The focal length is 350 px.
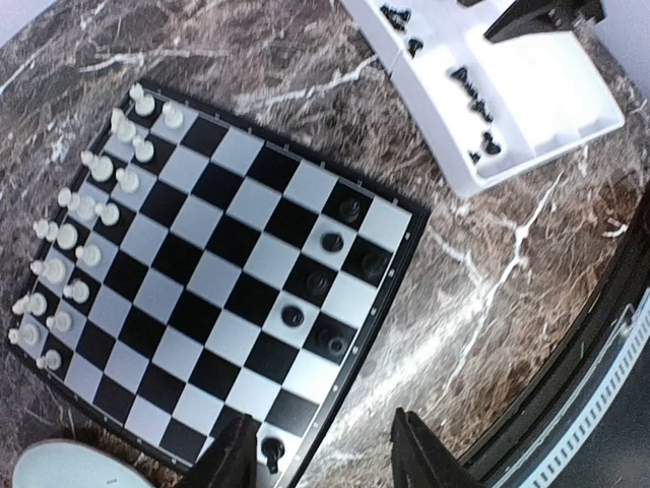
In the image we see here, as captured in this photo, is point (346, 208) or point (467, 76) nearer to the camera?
point (346, 208)

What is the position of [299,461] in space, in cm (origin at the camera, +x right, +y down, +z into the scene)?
(-1.3, 16.3, 23.0)

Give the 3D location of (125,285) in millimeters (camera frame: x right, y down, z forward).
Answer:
(-146, 30, 238)

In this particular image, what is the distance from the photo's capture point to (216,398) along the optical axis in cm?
23.2

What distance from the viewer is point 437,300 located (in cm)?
27.4

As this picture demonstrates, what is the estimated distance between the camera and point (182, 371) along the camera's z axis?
23.3 cm

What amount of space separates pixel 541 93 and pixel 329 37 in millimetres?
241

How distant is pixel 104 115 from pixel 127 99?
0.037 metres

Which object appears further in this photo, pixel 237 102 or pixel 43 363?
pixel 237 102

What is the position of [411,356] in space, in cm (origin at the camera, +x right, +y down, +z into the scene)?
(7.7, 8.9, 26.5)

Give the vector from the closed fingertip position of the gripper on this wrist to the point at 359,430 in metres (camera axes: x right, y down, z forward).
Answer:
(0.032, 0.095, 0.160)

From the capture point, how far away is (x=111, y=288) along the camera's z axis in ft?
0.777

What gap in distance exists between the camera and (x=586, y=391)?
10.56 inches

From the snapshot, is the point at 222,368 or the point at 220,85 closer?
the point at 222,368

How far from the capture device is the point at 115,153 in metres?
0.253

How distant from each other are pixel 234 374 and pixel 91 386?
123 mm

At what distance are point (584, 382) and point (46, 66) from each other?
26.95 inches

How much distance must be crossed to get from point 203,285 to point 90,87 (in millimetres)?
242

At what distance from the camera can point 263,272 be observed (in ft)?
0.818

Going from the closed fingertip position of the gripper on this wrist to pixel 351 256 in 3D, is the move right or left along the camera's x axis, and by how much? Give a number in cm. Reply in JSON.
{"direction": "right", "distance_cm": 2.4}

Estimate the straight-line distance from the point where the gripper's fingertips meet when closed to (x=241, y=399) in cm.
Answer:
16.3

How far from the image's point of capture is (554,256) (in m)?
0.289

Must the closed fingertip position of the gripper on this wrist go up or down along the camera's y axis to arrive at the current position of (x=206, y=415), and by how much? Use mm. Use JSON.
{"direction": "down", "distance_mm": 72}

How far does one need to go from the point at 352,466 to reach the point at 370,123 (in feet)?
0.961

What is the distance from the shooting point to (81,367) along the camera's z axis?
8.86 inches
